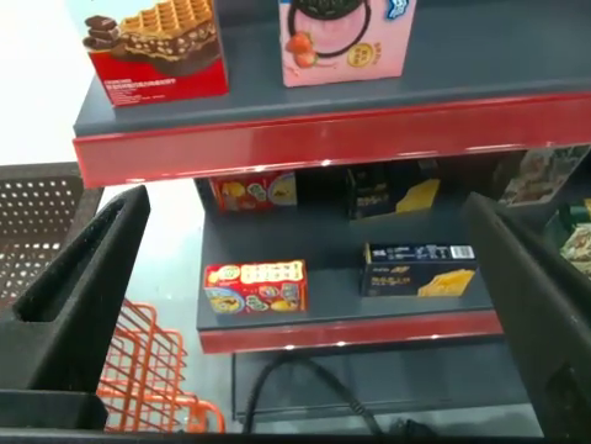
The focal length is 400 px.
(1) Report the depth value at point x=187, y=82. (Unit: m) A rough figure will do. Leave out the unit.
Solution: 0.30
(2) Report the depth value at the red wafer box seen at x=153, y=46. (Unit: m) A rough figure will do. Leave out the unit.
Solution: 0.27
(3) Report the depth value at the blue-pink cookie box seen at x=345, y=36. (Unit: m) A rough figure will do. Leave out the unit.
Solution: 0.28
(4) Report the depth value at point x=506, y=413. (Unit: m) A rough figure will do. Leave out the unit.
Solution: 0.99
